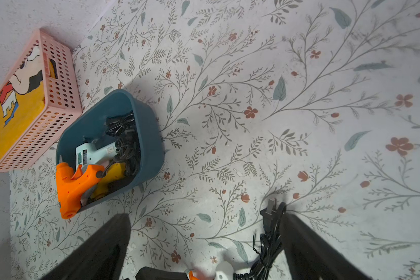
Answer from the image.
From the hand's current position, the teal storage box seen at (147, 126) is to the left.
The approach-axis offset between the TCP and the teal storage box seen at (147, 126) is 20.0 centimetres.
